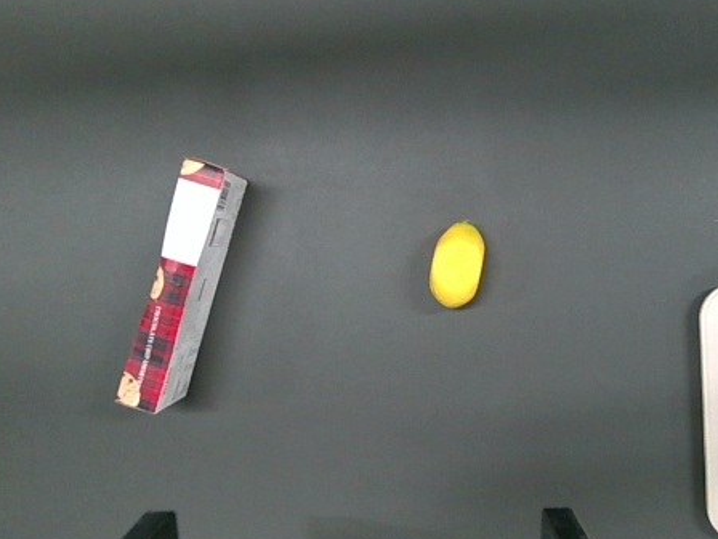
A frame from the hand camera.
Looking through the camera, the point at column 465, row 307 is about 63.2 cm away.
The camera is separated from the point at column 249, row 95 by 65.7 cm.
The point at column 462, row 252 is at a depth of 58.8 cm.
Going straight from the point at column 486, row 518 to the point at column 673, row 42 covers 51.9 cm.
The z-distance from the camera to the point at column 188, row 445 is 66.7 cm.
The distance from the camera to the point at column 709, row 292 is 60.5 cm.
